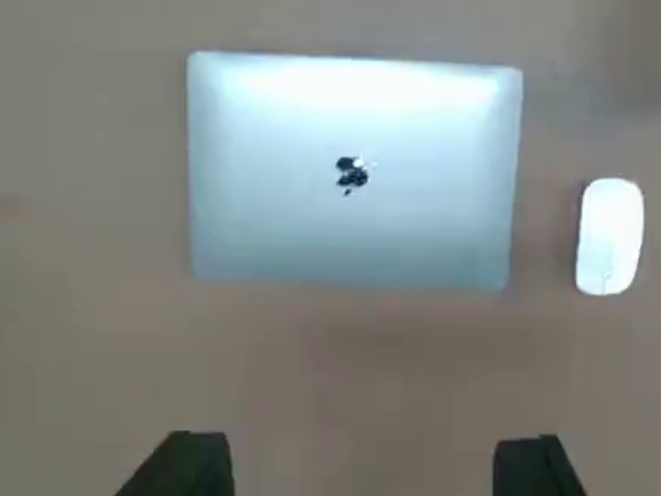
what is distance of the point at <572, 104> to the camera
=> 55.1 cm.
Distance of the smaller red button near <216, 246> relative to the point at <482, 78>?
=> I'd need a view that shows the smaller red button, and this one doesn't.
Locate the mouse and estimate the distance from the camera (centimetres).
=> <609, 235>, 55.5 cm
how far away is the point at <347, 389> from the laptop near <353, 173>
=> 22.0 cm.
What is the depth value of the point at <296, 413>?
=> 64.1 cm.
